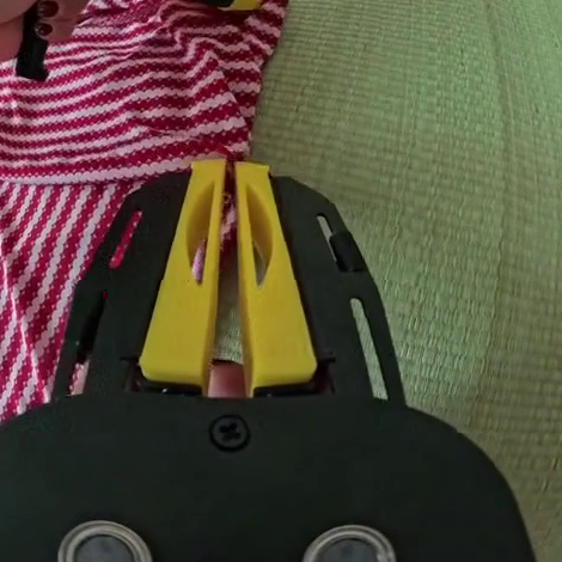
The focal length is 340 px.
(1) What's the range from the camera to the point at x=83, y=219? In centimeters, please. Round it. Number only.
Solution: 20
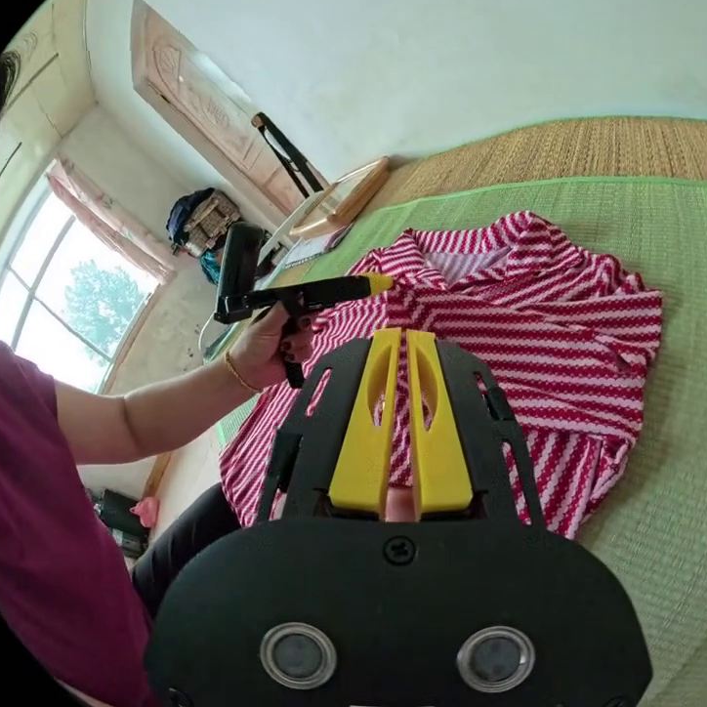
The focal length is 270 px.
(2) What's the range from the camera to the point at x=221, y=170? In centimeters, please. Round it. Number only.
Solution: 177
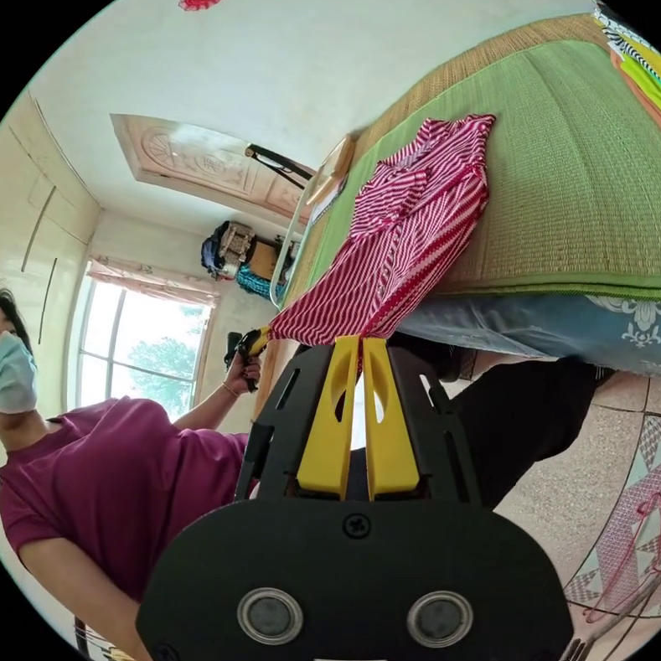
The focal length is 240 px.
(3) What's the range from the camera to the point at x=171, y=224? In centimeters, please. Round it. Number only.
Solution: 278
